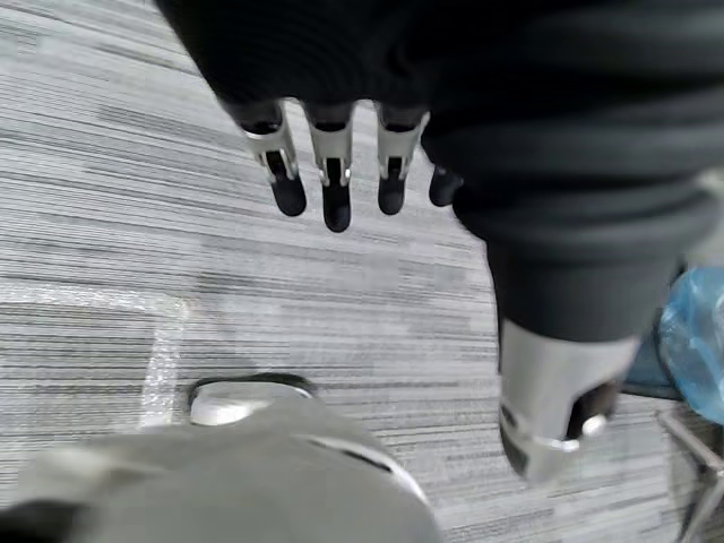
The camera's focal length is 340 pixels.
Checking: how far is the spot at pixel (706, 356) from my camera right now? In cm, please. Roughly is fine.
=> around 50 centimetres
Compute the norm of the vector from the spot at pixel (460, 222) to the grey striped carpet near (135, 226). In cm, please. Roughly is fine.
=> around 60 centimetres
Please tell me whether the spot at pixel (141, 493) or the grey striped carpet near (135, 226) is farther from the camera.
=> the grey striped carpet near (135, 226)
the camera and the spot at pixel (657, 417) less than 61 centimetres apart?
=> no
